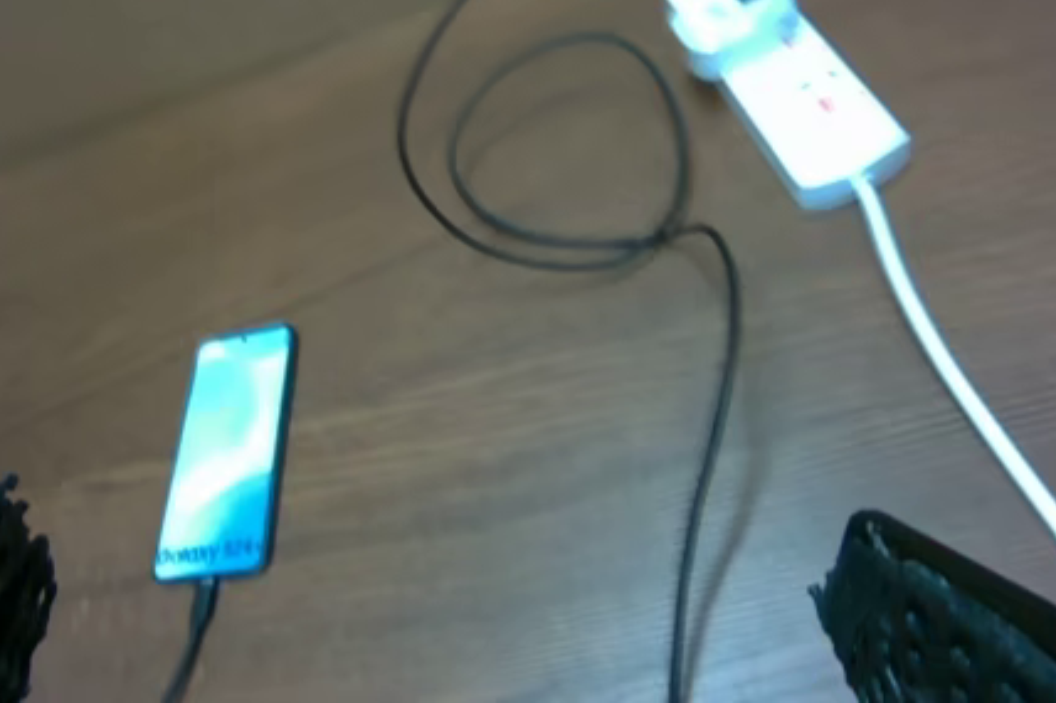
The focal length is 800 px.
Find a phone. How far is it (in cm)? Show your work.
Pixel: (223, 497)
Opposite edges: (211, 575), (246, 331)
Apparent size = √((246 - 211)² + (575 - 331)²) = 246 px
Real size ≈ 15.6 cm
Depth = focal length × real size / apparent size = 800 × 15.6 / 246 = 50.7 cm
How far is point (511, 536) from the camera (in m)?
0.402
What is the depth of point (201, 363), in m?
0.538
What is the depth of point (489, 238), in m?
0.520
